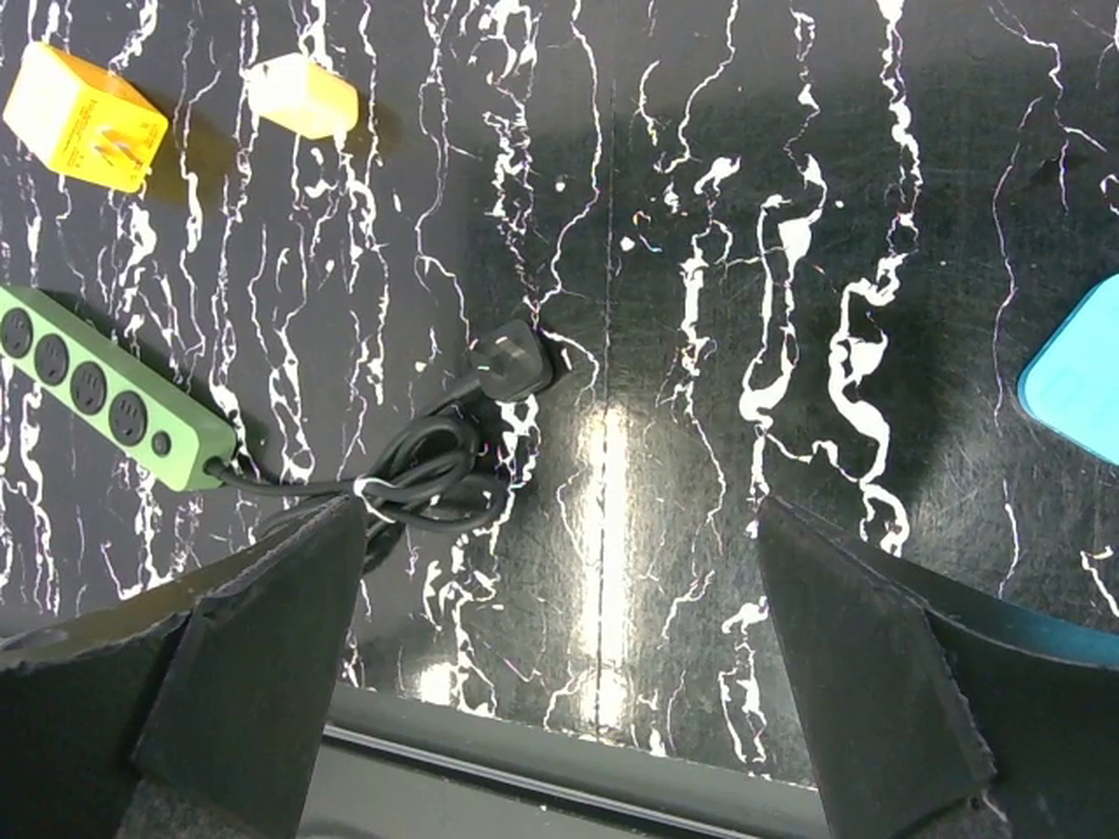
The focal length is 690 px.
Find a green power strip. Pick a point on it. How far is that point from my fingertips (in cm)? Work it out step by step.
Where the fingertips would meet: at (558, 516), depth ≈ 14.9 cm
Green power strip: at (126, 401), depth ≈ 44.8 cm
Forward = object depth - fingertip depth = 44.8 - 14.9 = 29.9 cm
Right of the fingertips ≈ -28.9 cm
Down from the fingertips ≈ -3.6 cm
Distance = sqrt(forward^2 + right^2 + down^2) = sqrt(29.9^2 + (-28.9)^2 + (-3.6)^2) = 41.7 cm
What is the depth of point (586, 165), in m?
0.348
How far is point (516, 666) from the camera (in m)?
0.375
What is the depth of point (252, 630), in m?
0.097
